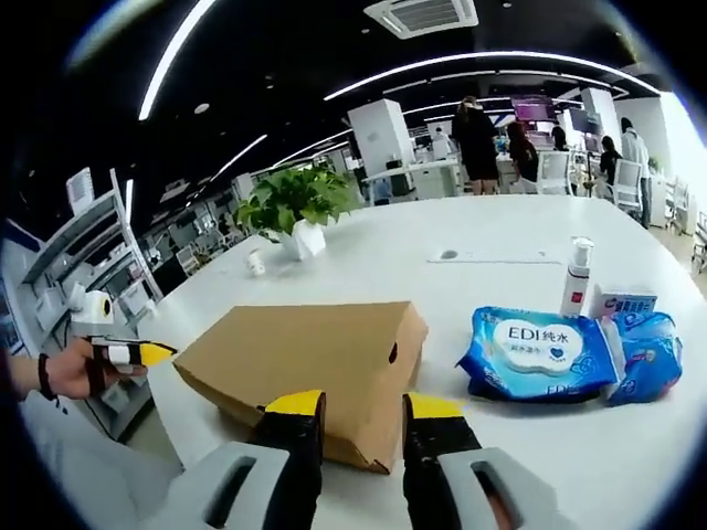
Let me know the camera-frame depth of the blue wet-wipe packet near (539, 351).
0.179 m.
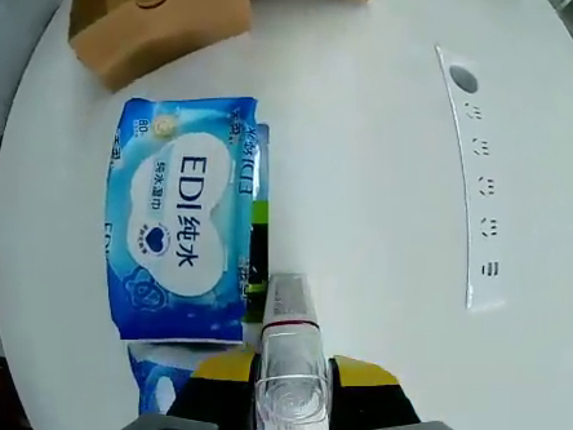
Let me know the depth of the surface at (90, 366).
0.188 m.
